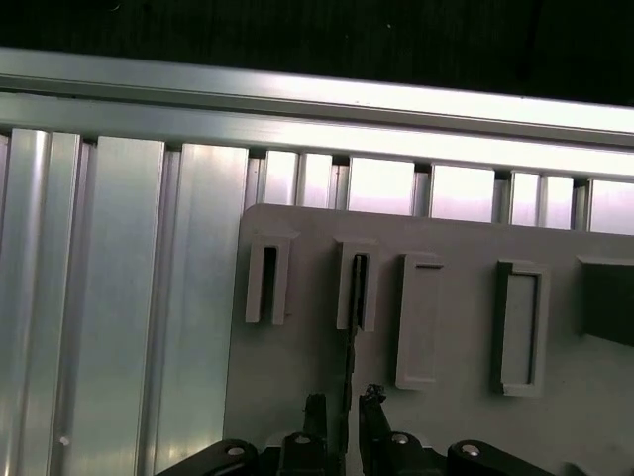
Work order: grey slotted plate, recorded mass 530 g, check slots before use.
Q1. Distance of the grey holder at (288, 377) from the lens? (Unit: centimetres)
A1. approx. 17.8 cm

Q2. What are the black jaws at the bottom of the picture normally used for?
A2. Gripping and holding objects

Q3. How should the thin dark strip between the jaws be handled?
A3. Gently, keeping it straight and upright

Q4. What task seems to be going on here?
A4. A gripper seems to be inserting a thin dark piece into a slot on a grey plate, or pulling it out.

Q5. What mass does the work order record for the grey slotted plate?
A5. The work order records a mass of 530 g for the plate.

